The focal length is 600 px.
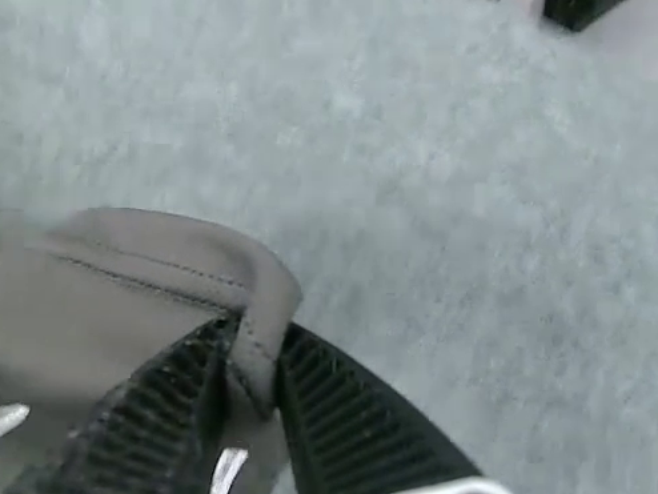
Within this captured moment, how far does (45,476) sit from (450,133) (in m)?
0.294

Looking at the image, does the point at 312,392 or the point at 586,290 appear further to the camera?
the point at 586,290

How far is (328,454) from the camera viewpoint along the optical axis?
9.4cm

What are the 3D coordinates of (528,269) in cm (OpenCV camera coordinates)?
(10.9, 1.2, 34.2)

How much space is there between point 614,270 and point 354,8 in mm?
209

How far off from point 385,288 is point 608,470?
15.5cm

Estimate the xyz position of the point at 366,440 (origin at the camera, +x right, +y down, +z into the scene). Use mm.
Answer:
(6, 30, 96)

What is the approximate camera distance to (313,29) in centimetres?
33.0

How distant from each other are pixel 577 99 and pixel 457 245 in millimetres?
118

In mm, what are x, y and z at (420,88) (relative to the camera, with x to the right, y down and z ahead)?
(51, -89, 339)

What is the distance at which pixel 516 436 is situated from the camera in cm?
32.9

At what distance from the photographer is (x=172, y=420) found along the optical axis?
3.79 inches

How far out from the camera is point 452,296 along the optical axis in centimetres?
33.0

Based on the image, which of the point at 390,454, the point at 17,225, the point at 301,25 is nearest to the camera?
the point at 390,454

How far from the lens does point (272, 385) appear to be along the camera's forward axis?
0.126 meters

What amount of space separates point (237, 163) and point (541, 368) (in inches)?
7.74

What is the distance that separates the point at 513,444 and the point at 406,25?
23.4cm

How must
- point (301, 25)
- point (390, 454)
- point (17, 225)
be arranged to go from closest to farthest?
point (390, 454)
point (17, 225)
point (301, 25)

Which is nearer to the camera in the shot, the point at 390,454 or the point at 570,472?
the point at 390,454

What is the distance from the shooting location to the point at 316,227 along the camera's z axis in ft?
1.036

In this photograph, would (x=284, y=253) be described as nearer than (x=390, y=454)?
No

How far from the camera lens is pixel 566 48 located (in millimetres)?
365

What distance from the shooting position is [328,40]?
331mm
